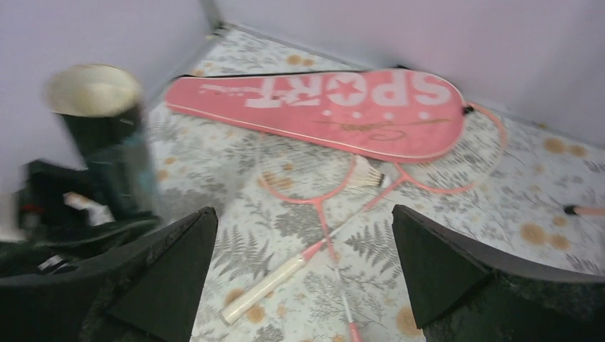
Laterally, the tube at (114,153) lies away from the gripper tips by 17.1 centimeters left.
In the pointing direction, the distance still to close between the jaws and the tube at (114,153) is 10.9 centimeters.
